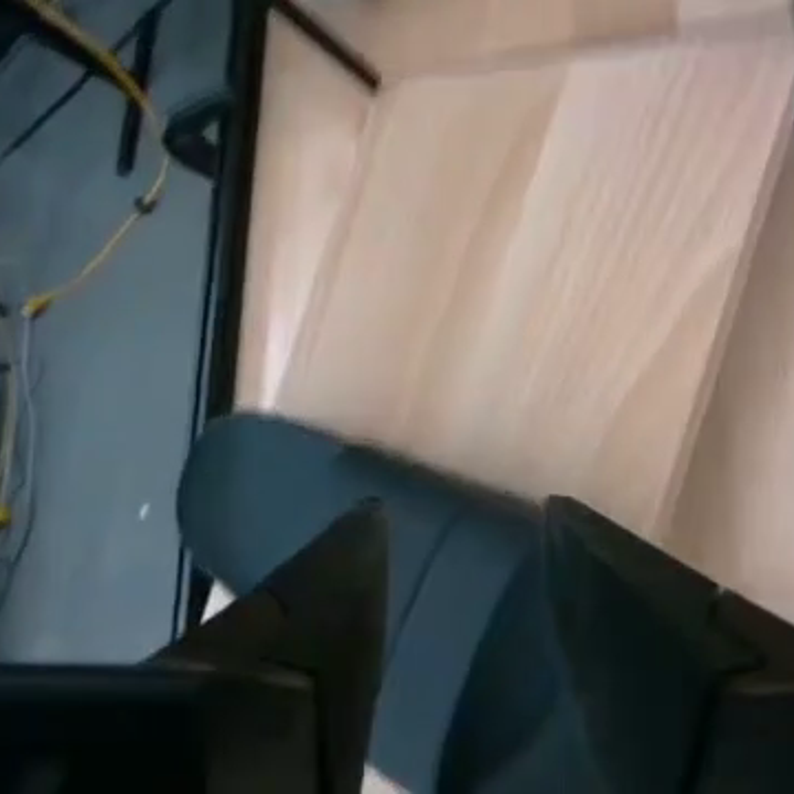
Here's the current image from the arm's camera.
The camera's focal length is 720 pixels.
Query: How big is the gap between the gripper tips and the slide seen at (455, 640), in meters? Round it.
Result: about 0.10 m
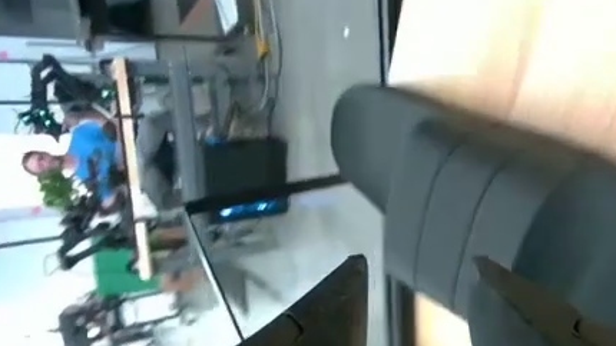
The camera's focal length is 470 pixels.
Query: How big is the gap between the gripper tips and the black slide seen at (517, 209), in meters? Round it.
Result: about 0.08 m
